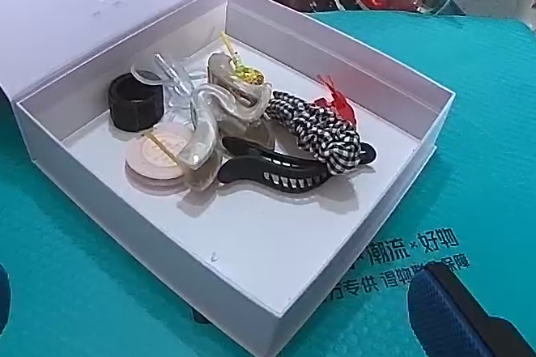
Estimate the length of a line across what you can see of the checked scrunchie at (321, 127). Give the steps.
Actual size ≈ 3.4 cm
Edges: (301, 148), (335, 110)
Size in the image = √((335 - 301)² + (148 - 110)²) = 51 px
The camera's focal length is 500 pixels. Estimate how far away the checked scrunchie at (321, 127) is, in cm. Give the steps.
Distance = focal length · actual size / size in the image = 500 · 3.4 / 51 = 33.3 cm
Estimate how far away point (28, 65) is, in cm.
32.9
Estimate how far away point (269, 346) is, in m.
0.236
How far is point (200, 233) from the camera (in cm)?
31.0
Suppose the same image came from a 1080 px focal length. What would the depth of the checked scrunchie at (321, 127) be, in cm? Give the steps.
Distance = focal length · actual size / size in the image = 1080 · 3.4 / 51 = 72.0 cm
